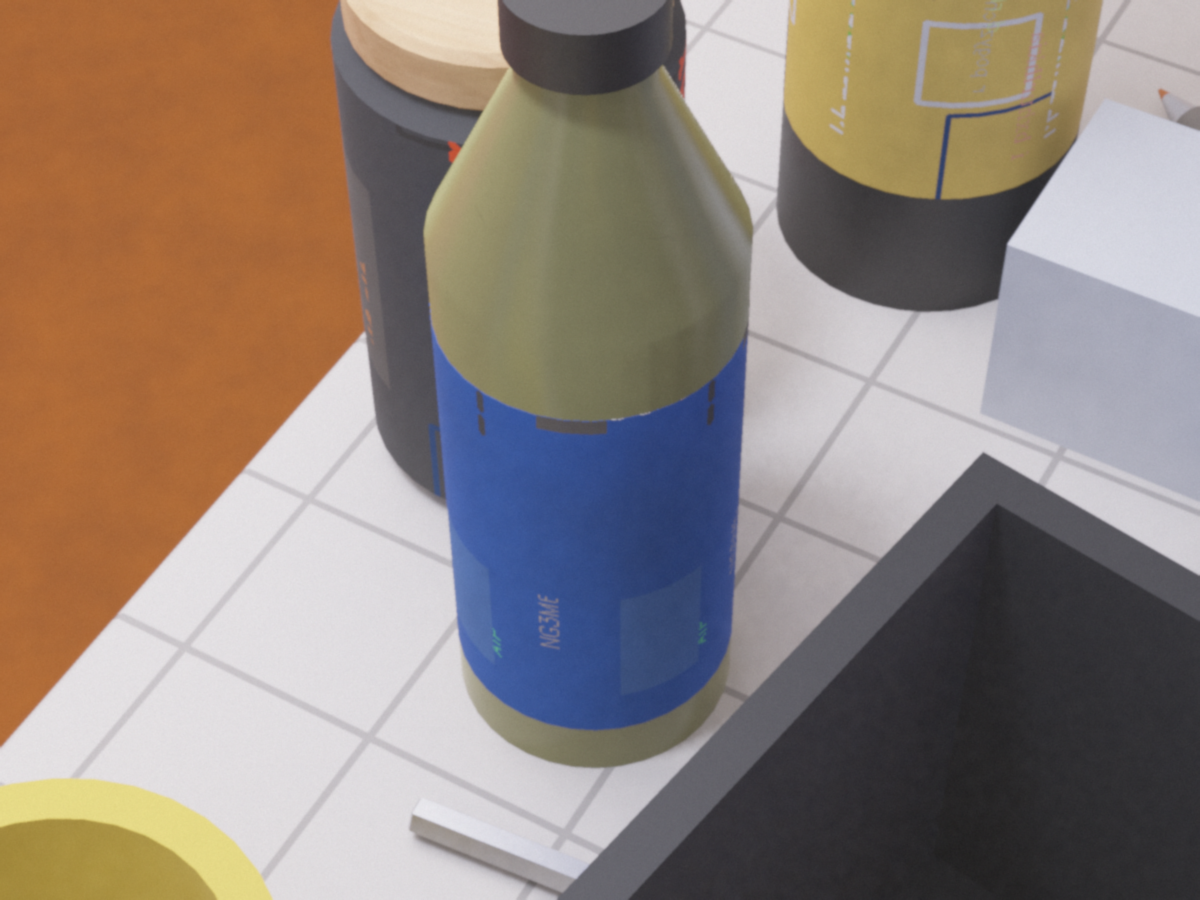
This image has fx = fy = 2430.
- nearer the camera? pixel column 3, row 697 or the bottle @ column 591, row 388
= bottle @ column 591, row 388
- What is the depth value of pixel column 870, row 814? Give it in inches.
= 18.2
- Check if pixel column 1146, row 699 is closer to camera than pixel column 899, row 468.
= yes
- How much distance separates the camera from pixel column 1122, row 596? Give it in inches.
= 16.6
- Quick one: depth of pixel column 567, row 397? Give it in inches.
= 17.5
